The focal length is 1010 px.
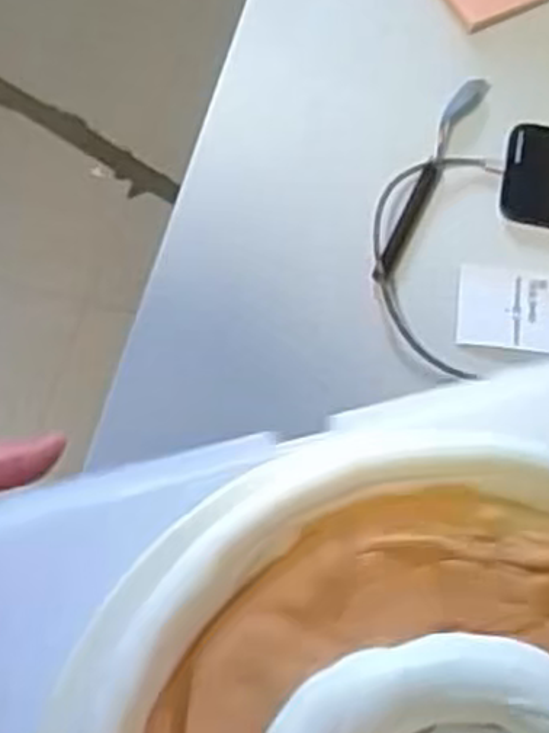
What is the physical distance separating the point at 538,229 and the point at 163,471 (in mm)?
319

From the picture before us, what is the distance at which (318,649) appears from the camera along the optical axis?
0.27 meters

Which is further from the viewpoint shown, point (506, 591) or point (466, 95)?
point (466, 95)

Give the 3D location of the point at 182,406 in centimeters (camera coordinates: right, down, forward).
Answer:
(-5.6, 2.3, 62.9)

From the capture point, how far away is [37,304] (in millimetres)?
1482

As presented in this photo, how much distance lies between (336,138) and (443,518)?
415mm

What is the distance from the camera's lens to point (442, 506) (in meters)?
0.29

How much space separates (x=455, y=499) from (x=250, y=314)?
0.36 m

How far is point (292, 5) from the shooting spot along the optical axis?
69.6 centimetres

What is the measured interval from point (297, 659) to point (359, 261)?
1.285 feet

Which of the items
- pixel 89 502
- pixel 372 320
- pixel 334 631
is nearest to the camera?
pixel 334 631

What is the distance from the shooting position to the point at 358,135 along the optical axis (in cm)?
65.8

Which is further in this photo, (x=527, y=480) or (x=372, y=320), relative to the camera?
(x=372, y=320)

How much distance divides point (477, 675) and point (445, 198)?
439mm

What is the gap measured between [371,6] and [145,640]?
543 millimetres

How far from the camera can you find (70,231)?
1.52 meters

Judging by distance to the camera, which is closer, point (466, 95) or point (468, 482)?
point (468, 482)

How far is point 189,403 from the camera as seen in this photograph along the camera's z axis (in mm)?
628

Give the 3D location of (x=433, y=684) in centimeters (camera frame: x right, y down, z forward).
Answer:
(4.0, 7.9, 26.2)

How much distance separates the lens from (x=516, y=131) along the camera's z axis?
2.179 feet

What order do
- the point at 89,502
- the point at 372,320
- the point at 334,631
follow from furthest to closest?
1. the point at 372,320
2. the point at 89,502
3. the point at 334,631

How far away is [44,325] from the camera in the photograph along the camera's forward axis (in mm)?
1471

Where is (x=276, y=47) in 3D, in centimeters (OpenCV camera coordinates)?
(0.1, -22.0, 68.2)
